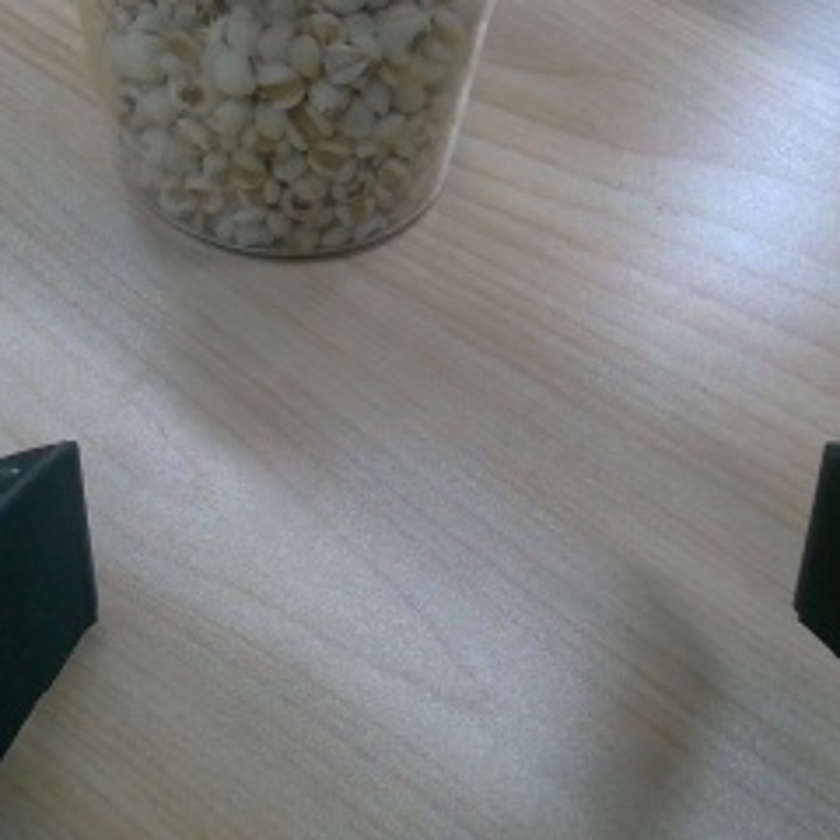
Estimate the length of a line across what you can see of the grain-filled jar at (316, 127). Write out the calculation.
True span ≈ 5.6 cm
Endpoints: (120, 127), (456, 127)
Apparent span = 456 − 120 = 336 px
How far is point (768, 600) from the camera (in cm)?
11.7
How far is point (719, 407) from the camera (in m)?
0.133
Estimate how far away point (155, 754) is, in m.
0.095
